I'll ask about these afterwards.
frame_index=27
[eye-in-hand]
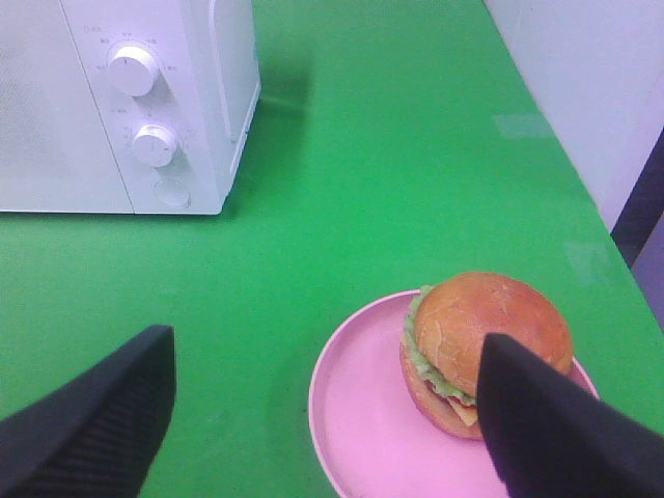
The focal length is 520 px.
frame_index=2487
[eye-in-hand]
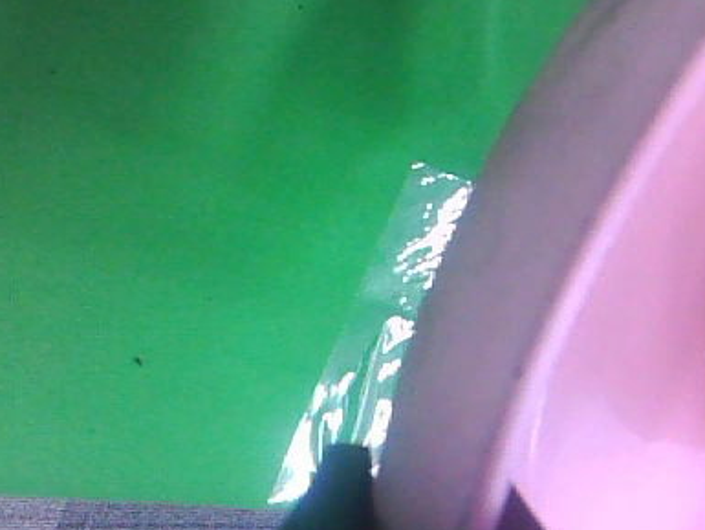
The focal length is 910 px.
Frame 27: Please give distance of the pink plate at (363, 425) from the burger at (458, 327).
4.4 inches.
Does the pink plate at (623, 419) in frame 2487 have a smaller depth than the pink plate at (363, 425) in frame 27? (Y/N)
Y.
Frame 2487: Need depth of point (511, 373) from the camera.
3.1 inches.
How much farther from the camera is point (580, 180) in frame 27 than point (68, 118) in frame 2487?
15.8 inches.
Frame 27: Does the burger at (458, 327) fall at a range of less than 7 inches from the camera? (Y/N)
N.
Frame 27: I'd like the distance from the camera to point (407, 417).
15.5 inches.
